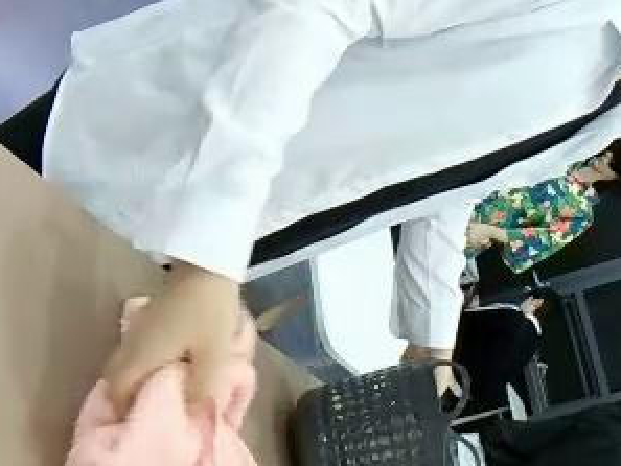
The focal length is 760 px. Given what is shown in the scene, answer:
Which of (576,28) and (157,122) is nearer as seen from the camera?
(576,28)

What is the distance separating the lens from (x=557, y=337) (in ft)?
16.25

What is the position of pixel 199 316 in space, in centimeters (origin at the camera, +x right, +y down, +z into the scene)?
(-9.2, 6.8, 62.2)

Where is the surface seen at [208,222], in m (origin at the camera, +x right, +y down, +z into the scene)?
(-0.085, -0.009, 0.625)

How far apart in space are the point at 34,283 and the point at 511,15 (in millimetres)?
530

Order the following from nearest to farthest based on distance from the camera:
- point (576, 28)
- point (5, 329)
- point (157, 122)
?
point (5, 329), point (576, 28), point (157, 122)

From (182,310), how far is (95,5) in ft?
7.89

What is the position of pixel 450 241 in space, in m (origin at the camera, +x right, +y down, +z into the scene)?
(0.201, 0.011, 1.081)

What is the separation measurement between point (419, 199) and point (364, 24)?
0.791 ft

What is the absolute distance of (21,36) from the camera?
87.99 inches

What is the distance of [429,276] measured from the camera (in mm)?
1083

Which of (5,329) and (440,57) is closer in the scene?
(5,329)

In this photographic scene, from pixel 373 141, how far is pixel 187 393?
13.21 inches

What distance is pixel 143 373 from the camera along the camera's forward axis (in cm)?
60.8

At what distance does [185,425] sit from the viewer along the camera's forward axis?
60.9cm

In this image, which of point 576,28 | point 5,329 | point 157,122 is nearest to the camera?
point 5,329

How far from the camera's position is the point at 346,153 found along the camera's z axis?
2.639 feet

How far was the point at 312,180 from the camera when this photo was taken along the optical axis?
828 mm

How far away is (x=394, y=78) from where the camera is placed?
0.77 m

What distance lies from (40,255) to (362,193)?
1.175 ft

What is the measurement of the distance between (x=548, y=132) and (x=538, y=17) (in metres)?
0.14

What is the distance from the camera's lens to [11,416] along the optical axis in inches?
23.28
